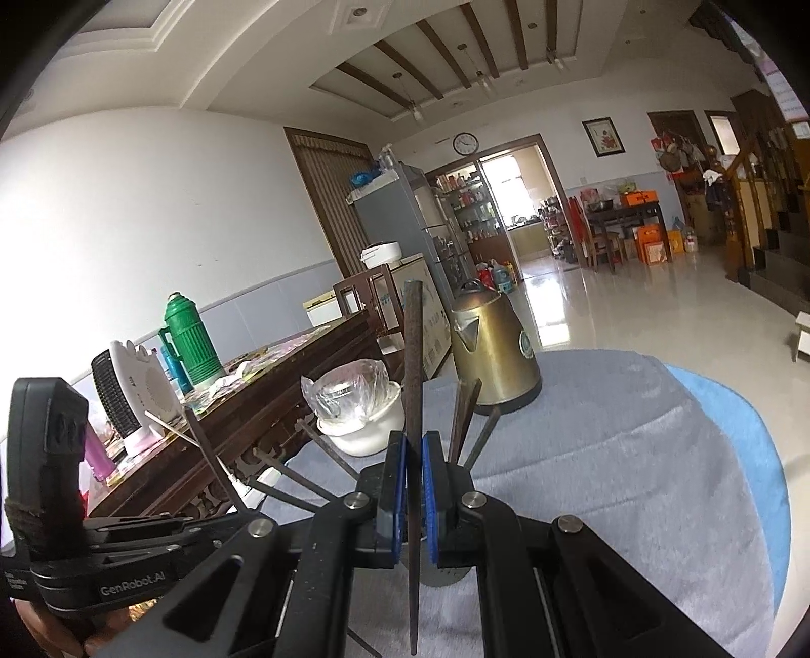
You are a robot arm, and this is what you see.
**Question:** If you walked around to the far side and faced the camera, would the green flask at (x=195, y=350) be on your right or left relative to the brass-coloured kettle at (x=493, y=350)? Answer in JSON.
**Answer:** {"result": "right"}

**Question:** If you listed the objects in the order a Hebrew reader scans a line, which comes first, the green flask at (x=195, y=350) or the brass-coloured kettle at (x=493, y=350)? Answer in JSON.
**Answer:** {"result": "the brass-coloured kettle"}

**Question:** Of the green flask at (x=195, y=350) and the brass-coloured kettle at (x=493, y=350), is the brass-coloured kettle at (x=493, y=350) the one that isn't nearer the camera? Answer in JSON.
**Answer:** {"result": "no"}

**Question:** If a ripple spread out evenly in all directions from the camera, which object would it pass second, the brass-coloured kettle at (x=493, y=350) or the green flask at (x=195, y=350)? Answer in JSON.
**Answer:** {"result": "the green flask"}

